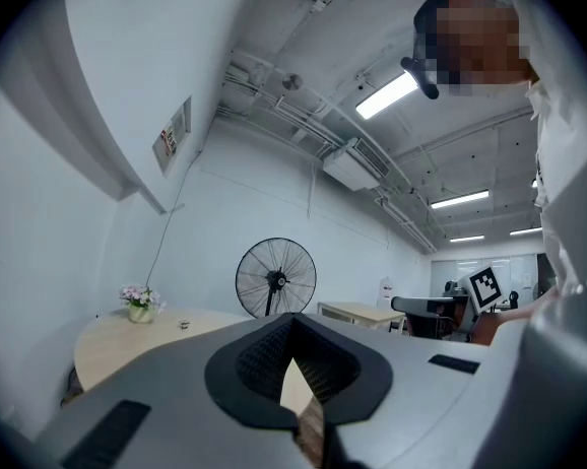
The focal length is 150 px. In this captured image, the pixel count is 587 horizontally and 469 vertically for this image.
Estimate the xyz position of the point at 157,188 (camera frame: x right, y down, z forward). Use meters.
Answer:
(-1.111, -0.385, 0.987)

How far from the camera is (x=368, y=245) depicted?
3.27m

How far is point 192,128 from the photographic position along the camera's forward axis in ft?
3.98

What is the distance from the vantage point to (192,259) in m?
1.57

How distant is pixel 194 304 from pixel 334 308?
6.149ft

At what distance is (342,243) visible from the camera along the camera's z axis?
9.309 ft

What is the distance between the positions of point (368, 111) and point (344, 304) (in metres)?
2.84

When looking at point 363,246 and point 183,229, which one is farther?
point 363,246

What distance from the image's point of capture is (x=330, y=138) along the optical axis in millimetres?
2182

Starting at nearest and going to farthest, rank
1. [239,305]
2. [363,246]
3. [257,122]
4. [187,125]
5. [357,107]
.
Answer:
[187,125]
[357,107]
[239,305]
[257,122]
[363,246]

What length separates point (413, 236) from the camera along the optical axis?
4189 millimetres

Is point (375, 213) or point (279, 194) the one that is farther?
point (375, 213)

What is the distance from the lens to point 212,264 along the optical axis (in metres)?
1.68

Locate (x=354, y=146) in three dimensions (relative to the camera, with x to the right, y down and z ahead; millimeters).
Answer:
(891, -1278, 1971)

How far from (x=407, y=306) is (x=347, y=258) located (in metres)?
2.81

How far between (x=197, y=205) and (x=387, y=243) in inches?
169.18

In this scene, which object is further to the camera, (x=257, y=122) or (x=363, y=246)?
(x=363, y=246)

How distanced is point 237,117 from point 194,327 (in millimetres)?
2558

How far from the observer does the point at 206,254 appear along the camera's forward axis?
1.66 meters

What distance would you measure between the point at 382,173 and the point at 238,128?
2.48 metres

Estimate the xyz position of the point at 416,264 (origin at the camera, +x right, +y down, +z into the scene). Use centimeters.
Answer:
(471.8, 113.1, 489.8)

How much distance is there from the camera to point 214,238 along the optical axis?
1.73 metres

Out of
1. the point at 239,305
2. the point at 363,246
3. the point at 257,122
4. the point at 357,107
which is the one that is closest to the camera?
the point at 357,107
